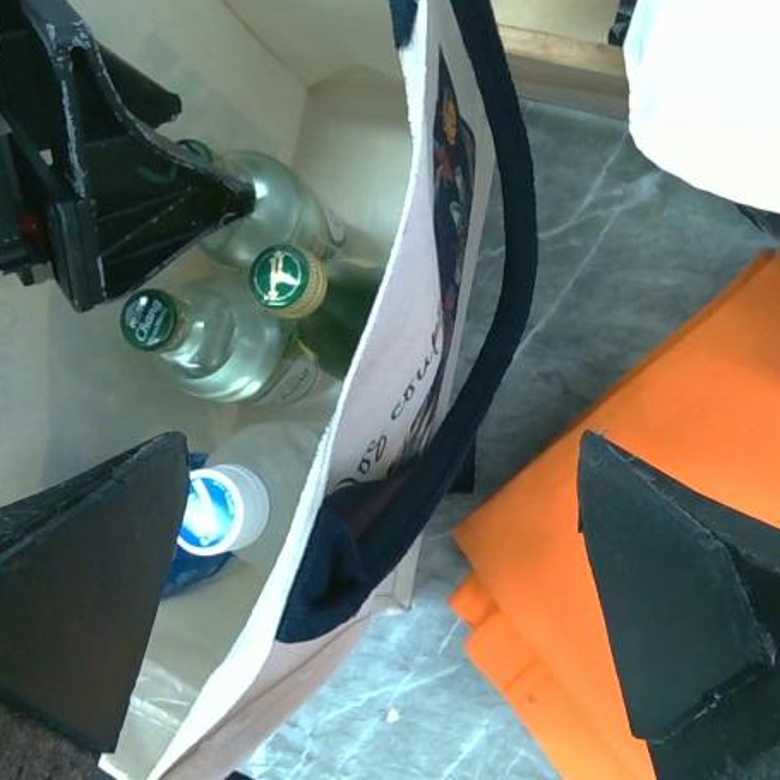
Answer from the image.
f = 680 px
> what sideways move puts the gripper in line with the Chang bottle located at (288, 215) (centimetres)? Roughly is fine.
Probably 5 cm left.
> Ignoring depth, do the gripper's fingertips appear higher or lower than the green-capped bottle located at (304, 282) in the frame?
The gripper's fingertips are lower in the frame.
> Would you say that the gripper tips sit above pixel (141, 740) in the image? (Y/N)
Y.
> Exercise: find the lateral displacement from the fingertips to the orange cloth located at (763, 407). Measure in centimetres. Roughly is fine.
19 cm right or so.
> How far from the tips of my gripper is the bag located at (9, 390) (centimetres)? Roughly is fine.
Something like 21 cm.
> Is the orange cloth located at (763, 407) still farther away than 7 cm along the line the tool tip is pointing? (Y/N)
Y
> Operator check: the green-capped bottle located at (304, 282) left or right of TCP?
Left, no doubt.
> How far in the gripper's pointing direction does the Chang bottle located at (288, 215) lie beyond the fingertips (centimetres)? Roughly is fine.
Estimated 19 cm.
